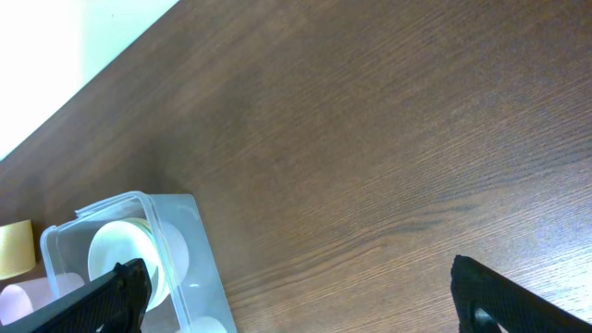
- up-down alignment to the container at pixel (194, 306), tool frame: down by 21.3 centimeters
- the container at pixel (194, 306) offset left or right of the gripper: left by 11.2 centimeters
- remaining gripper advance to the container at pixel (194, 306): 16.7 centimeters
